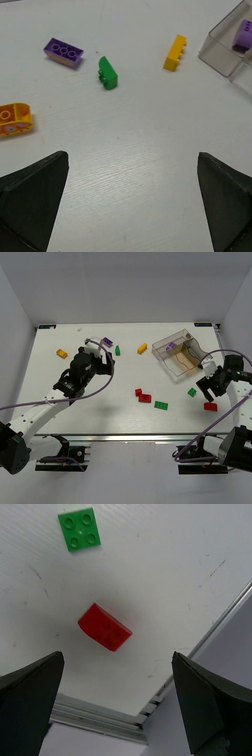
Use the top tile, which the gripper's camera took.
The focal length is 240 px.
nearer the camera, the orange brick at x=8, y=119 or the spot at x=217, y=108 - the orange brick at x=8, y=119
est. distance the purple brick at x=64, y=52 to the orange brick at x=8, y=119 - 0.162 m
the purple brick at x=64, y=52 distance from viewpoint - 0.436 m
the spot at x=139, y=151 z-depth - 0.383 m
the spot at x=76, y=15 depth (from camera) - 0.492 m
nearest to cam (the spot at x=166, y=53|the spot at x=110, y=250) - the spot at x=110, y=250
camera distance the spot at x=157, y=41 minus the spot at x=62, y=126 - 0.087 m
